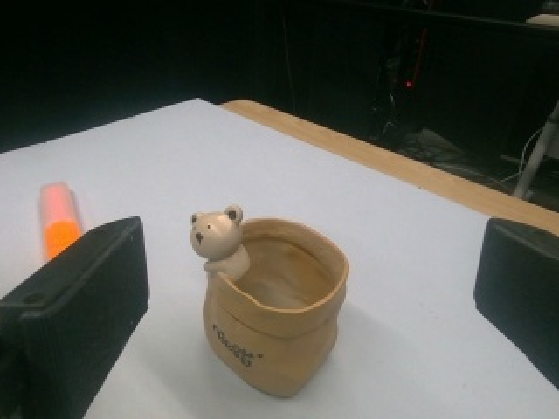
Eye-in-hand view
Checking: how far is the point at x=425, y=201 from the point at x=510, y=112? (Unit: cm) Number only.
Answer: 145.5
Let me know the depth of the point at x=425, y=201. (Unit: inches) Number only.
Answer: 15.9
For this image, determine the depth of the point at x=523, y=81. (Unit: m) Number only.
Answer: 1.485
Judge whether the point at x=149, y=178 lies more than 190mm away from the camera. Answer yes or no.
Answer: yes
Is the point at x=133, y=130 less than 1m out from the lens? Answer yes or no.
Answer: yes
